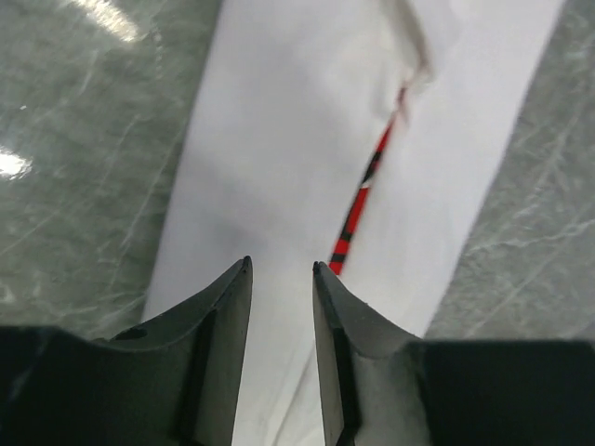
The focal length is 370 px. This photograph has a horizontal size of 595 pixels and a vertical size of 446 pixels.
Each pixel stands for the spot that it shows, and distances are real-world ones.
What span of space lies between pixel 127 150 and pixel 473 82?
25.1cm

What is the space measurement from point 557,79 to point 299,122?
264 mm

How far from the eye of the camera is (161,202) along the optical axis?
7.85 inches

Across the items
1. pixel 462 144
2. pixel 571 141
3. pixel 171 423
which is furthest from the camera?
pixel 571 141

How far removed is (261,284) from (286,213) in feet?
0.172

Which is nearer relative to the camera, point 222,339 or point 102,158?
point 222,339

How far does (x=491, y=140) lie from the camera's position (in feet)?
1.013

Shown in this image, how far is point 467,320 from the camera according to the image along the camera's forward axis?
0.392 metres

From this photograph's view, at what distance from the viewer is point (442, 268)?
1.107 ft

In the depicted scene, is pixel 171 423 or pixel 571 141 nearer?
pixel 171 423

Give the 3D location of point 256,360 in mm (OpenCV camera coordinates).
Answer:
(-30, 100, 270)

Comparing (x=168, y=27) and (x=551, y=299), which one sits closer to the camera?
(x=168, y=27)

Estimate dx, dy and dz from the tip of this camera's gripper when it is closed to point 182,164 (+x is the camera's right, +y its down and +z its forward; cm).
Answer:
(-5.6, -5.1, 4.9)

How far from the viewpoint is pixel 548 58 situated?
0.308 m

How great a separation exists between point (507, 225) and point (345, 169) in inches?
8.59

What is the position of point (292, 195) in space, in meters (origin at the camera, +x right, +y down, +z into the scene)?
(-0.002, -0.019, 0.237)

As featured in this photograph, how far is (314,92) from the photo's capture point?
0.719 feet

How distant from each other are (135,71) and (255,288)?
147 millimetres

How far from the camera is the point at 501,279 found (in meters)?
0.397

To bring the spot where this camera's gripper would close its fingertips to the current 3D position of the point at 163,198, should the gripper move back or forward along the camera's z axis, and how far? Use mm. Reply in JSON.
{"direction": "forward", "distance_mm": 50}

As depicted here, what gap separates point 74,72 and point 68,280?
10.4 centimetres

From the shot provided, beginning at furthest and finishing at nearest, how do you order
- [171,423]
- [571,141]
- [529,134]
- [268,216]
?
[571,141]
[529,134]
[268,216]
[171,423]

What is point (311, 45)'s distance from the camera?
0.208 meters

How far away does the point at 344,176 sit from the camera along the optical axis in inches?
9.86

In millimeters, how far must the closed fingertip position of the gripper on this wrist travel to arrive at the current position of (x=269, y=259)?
97

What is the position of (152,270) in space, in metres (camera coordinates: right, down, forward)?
(-0.084, 0.026, 0.210)

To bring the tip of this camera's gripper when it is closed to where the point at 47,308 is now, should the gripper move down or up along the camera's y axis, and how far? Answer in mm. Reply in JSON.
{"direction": "down", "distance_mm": 27}
